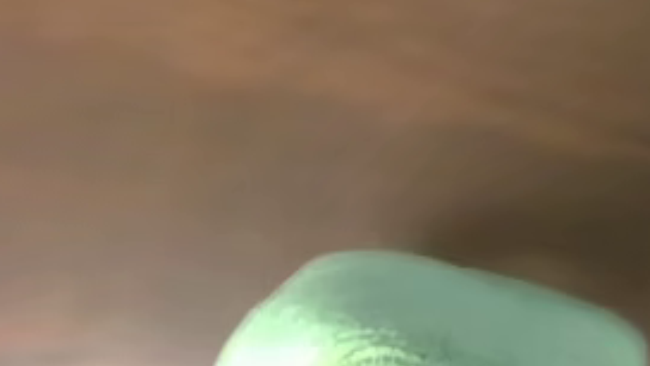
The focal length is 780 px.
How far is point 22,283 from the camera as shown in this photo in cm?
48.0

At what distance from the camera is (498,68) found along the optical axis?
1.544 ft

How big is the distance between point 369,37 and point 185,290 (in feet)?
0.620

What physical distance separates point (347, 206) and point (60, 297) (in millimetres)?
173

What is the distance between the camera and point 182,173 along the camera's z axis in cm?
48.4

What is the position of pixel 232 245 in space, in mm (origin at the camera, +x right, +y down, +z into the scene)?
(-51, 37, 467)

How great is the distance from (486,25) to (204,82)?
0.586ft

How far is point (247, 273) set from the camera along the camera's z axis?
1.512 ft

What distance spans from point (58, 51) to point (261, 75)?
13.0cm

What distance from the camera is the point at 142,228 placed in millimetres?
478

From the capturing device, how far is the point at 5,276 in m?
0.483

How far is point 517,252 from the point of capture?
439mm

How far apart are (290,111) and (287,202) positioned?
0.187 feet

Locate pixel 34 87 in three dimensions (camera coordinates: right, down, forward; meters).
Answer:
(-0.176, -0.059, 0.514)

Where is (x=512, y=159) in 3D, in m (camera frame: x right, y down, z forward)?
(0.113, -0.014, 0.454)

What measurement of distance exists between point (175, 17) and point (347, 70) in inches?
4.57

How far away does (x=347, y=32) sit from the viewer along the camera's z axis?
49.2 cm

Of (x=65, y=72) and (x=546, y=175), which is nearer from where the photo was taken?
(x=546, y=175)

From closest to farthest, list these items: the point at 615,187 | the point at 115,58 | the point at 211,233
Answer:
1. the point at 615,187
2. the point at 211,233
3. the point at 115,58

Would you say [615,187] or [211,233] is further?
[211,233]

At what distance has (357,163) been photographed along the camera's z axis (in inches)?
18.44

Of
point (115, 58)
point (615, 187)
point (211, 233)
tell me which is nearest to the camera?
point (615, 187)
